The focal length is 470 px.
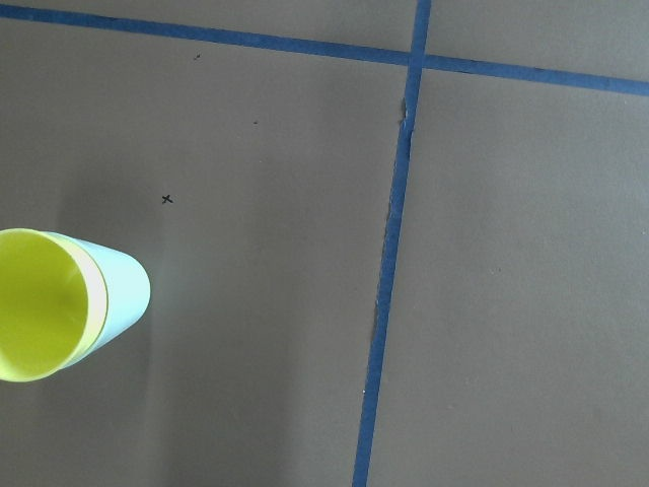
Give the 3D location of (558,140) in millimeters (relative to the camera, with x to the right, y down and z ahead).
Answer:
(168, -73, 338)

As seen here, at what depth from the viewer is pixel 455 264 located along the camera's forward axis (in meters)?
0.34

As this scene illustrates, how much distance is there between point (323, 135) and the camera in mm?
340

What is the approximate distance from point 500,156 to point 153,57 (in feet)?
0.86

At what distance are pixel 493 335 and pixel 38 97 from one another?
1.227 ft

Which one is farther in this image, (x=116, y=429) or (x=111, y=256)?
(x=116, y=429)

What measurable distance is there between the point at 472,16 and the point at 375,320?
0.759 feet

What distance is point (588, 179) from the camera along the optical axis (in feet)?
1.10

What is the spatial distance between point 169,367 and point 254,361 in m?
0.06

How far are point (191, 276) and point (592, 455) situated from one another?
0.31 m

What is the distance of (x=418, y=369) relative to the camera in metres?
0.34

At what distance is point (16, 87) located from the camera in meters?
0.34

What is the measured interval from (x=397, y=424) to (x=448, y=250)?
0.13 meters

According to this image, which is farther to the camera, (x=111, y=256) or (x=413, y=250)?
(x=413, y=250)

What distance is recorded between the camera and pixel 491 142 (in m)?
0.34

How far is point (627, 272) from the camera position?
335 mm

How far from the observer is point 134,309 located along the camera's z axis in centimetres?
30.8

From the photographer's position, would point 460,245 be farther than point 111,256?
Yes

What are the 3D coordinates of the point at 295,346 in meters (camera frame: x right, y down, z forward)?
(-0.022, 0.075, 0.336)

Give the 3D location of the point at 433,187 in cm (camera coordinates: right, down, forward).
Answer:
(7.8, -4.0, 33.8)

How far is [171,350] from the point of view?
1.107 feet
